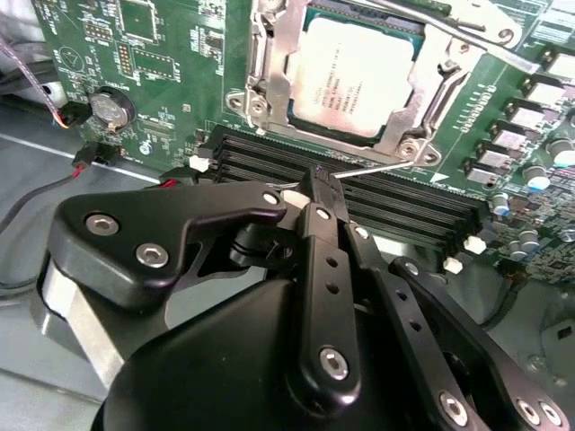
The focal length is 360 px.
Question: camera to the point at x=209, y=323 distance pls
(1) 70 mm
(2) 111 mm
Answer: (1)

Question: Is the point at x=215, y=342 nearer to the camera than the point at x=192, y=170, or the other way round?
(1) the point at x=215, y=342
(2) the point at x=192, y=170
Answer: (1)

Question: Is it the point at x=298, y=244 or the point at x=127, y=16 that's farther from the camera?
(1) the point at x=127, y=16
(2) the point at x=298, y=244
Answer: (1)

Question: What is the Euclidean distance between the point at x=517, y=372 and the point at x=127, y=16?
(1) 661 mm
(2) 186 mm
(3) 350 mm
(4) 1248 mm
Answer: (2)

Question: Is the point at x=517, y=372 less than 50 mm from the camera?
(1) No
(2) Yes
Answer: (1)

Question: How far is the point at x=77, y=232 from me, looking through this camera?
(1) 137 mm
(2) 274 mm
(3) 69 mm
Answer: (3)

Question: how far between the point at x=215, y=342 and the point at x=209, y=323
Roughly is fine.
Answer: 4 mm

